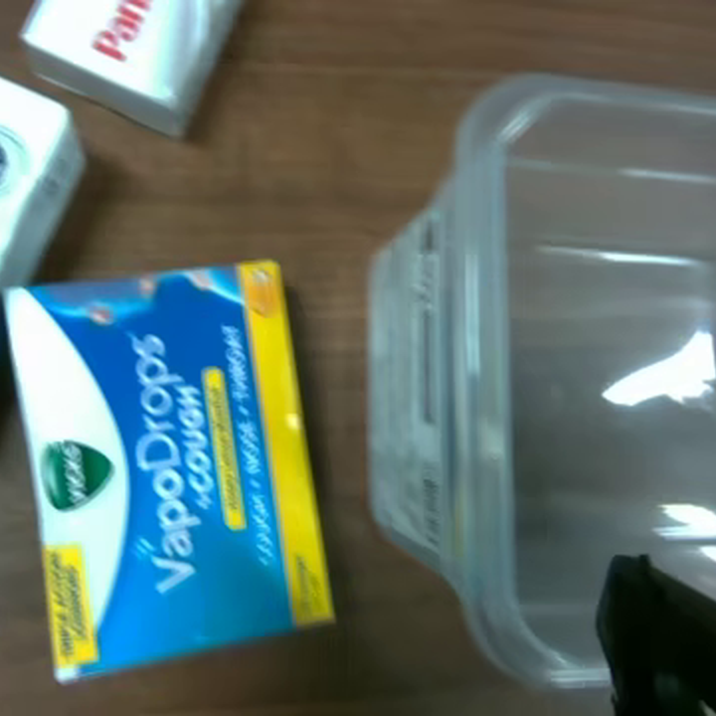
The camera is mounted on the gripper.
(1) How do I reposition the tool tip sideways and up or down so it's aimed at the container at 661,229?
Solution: To center the container at 661,229 on the tool axis, the gripper moves 140 millimetres right and 8 millimetres up.
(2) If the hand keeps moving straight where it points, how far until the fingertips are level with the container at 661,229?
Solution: The approach depth from the fingertips to the container at 661,229 is about 175 millimetres.
